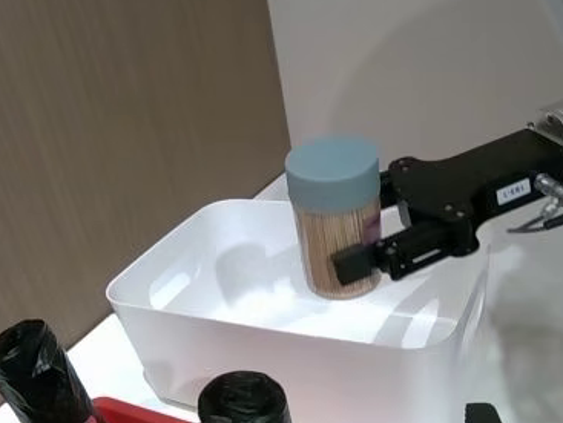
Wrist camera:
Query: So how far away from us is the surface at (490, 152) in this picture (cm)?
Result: It's roughly 35.9 centimeters from the lens.
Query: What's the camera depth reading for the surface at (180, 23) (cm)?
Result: Roughly 74.4 centimeters.
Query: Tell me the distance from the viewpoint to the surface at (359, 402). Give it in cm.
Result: It's 43.3 centimeters away.
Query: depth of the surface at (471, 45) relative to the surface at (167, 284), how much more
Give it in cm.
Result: 19.0 centimeters behind.
